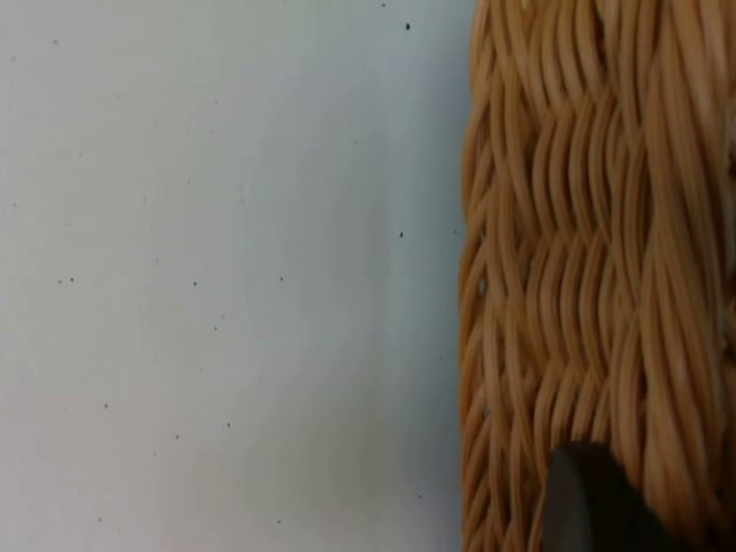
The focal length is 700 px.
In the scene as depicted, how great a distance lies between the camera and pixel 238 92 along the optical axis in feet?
0.59

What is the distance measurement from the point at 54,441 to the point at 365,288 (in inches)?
3.38

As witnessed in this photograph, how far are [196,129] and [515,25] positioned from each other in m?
0.09

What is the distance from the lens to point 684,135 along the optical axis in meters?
0.09

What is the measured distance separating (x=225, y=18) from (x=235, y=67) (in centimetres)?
1.2

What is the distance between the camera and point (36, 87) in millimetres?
162

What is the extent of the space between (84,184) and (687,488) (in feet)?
0.47

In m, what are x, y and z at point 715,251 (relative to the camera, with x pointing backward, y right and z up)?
(-0.093, 0.045, 0.005)

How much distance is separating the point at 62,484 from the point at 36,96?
90mm

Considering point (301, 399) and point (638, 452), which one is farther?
point (301, 399)

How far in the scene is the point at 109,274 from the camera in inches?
6.79

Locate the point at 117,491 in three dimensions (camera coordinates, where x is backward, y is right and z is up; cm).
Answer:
(-17.7, -6.3, -5.0)

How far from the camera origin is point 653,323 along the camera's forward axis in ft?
0.32

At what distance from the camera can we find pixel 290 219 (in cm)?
18.7

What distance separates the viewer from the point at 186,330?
18.2cm

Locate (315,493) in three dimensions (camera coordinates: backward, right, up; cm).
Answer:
(-19.8, -1.6, -5.7)

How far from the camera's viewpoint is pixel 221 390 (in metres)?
0.19

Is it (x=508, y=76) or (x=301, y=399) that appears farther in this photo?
(x=301, y=399)

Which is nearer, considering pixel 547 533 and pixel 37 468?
pixel 547 533

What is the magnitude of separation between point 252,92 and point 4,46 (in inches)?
2.21

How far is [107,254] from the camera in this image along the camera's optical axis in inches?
6.76
